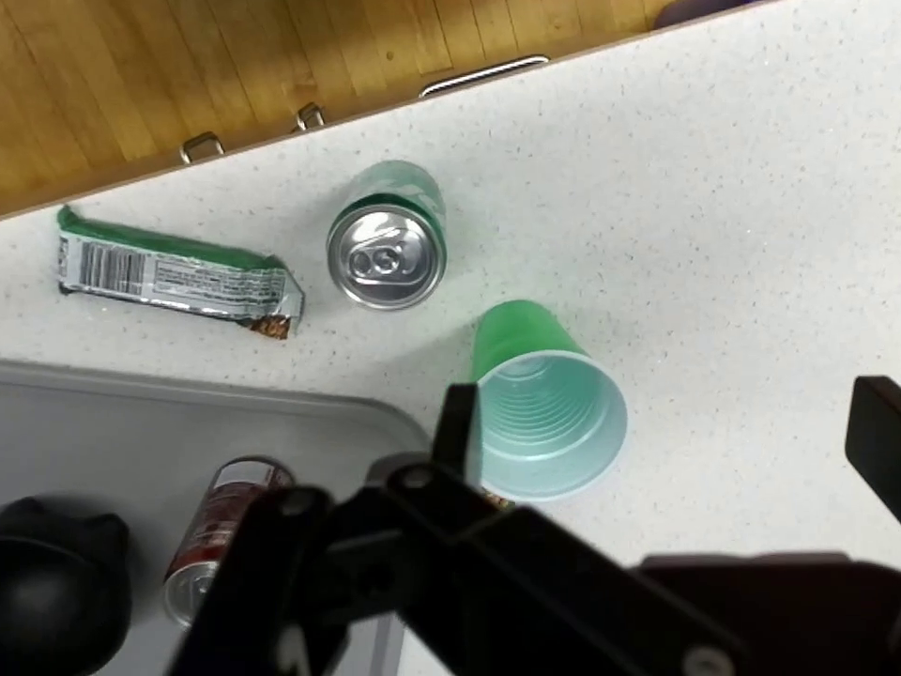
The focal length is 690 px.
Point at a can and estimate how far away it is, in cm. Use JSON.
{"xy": [252, 475], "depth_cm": 44.7}
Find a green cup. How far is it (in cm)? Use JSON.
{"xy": [553, 402], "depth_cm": 43.8}
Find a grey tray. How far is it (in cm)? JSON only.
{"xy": [106, 442], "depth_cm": 44.5}
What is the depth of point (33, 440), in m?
0.437
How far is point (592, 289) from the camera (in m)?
0.457
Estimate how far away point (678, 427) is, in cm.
51.1
